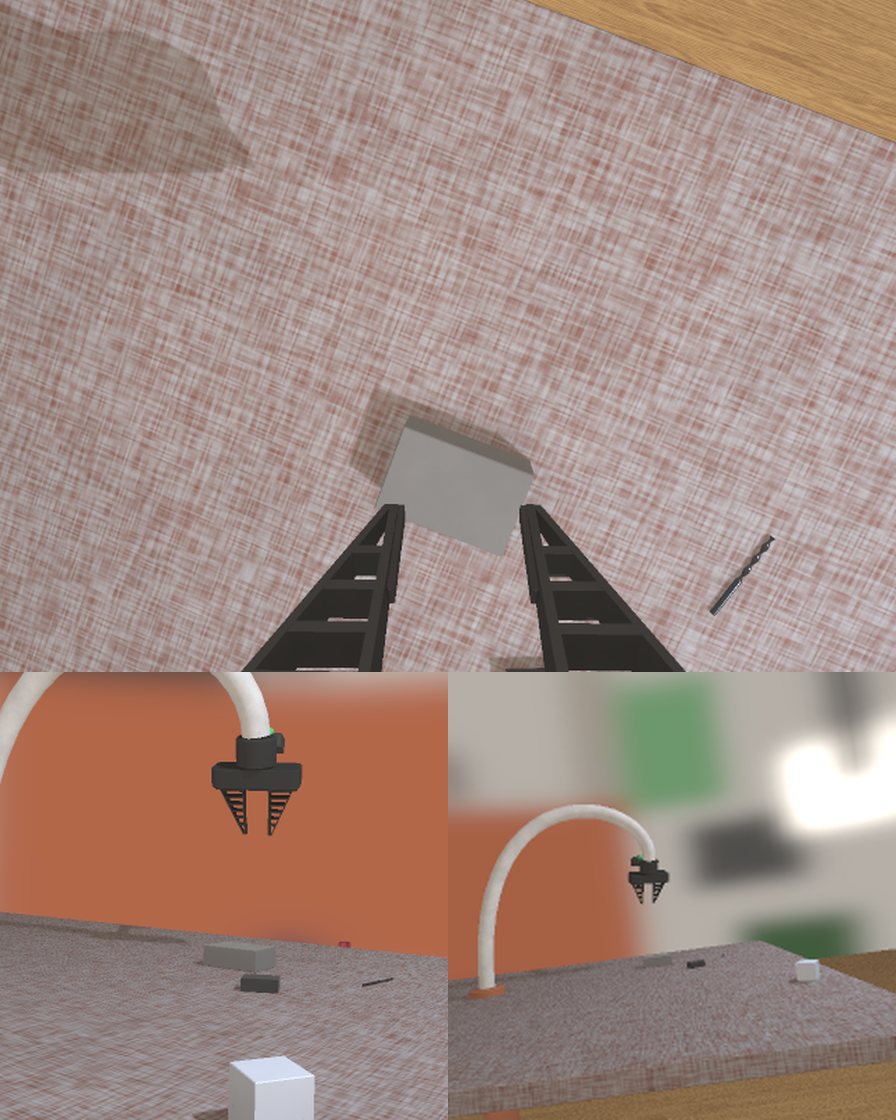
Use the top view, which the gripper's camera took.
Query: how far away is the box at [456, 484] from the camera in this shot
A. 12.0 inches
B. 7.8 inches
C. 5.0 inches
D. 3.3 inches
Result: A
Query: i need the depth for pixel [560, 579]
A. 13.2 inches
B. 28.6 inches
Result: A
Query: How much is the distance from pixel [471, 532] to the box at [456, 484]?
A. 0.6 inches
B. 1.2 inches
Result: B
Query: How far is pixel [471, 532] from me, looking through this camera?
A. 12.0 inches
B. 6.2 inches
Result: A
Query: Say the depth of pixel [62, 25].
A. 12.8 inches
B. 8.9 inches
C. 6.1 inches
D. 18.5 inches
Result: A
